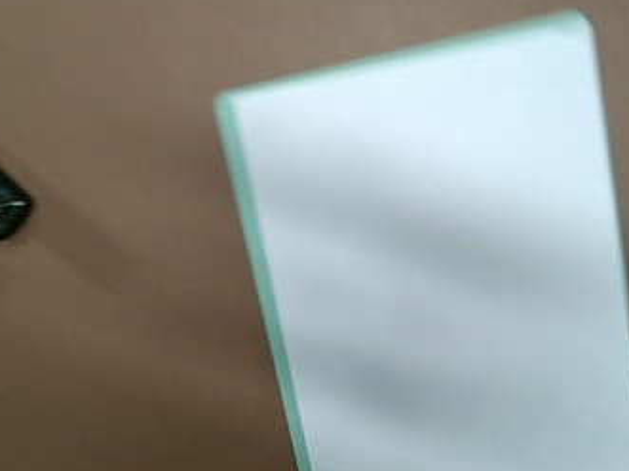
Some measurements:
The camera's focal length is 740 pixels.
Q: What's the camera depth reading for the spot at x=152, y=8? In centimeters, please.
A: 45.4 cm.
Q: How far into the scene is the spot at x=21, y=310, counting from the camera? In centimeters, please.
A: 49.9 cm.
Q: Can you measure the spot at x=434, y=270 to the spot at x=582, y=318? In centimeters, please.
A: 9.3 cm.
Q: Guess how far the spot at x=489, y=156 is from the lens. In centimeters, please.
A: 43.6 cm.
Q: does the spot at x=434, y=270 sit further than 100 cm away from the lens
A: No.
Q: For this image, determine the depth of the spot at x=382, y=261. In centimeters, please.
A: 45.5 cm.
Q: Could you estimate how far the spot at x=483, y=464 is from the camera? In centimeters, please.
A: 46.3 cm.
